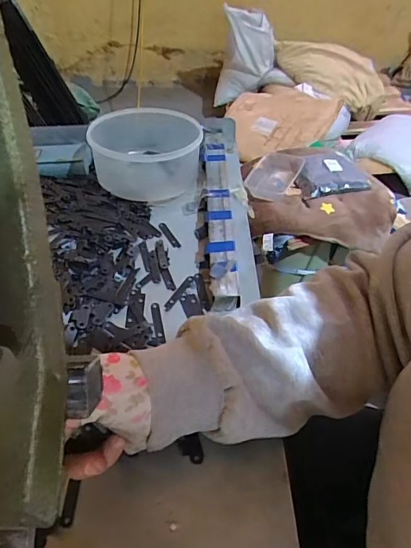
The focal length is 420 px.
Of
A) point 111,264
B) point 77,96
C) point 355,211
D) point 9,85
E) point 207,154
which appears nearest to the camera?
point 9,85

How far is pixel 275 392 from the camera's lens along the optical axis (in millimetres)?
322

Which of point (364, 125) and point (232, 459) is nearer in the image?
point (232, 459)

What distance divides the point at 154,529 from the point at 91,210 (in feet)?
1.246

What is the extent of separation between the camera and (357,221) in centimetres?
98.3

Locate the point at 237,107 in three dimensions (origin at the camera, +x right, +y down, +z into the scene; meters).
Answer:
(0.160, -0.820, 2.074)

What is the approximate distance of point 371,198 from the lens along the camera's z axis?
1.033 metres

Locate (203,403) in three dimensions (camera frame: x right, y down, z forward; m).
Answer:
(-0.002, 0.092, 0.300)

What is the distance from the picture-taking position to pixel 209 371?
0.988 feet

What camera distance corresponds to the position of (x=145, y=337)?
1.344ft

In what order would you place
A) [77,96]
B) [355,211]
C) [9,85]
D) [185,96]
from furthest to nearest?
[185,96]
[77,96]
[355,211]
[9,85]

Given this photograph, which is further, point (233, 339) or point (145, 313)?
point (145, 313)

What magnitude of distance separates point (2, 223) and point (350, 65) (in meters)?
2.404

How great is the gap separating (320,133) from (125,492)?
1.943 m

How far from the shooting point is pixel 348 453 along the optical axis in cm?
44.9

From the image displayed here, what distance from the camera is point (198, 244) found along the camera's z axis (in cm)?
50.5

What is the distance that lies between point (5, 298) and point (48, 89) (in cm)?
177.4

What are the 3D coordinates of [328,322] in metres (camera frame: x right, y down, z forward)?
(0.098, 0.038, 0.336)

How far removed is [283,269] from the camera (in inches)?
41.85

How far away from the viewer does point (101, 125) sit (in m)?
0.618

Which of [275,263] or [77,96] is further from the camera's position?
[77,96]

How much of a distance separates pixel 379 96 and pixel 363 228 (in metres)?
1.471

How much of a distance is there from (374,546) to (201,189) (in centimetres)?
42.2
